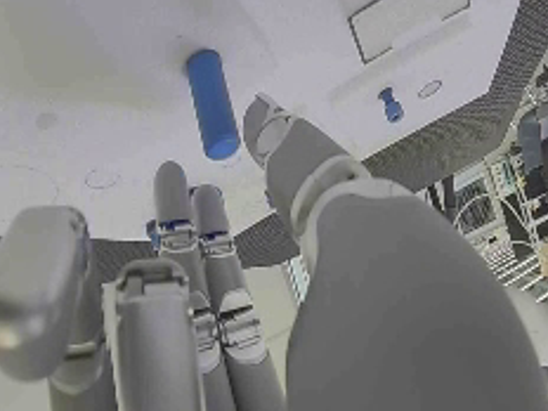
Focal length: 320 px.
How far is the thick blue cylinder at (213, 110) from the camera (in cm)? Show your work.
True span: about 4.8 cm
Endpoints: (200, 50), (224, 156)
Apparent span = sqrt((224 - 200)^2 + (156 - 50)^2) = 109 px
Depth = focal length * true span / apparent span = 320 * 4.8 / 109 = 14.1 cm
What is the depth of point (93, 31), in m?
0.103
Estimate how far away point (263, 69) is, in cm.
16.8
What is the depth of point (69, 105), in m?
0.127
